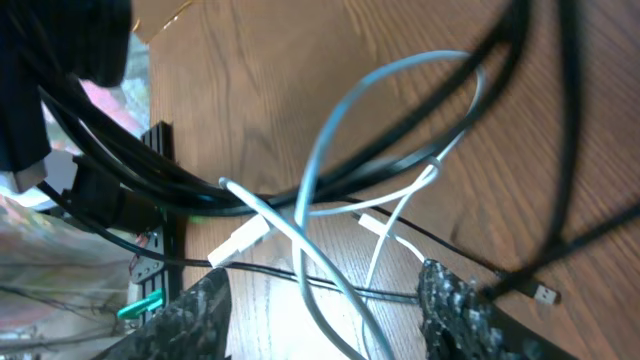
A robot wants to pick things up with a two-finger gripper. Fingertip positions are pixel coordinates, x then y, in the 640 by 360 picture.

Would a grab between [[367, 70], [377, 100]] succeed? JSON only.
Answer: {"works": true}

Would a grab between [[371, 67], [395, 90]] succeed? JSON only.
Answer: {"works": true}

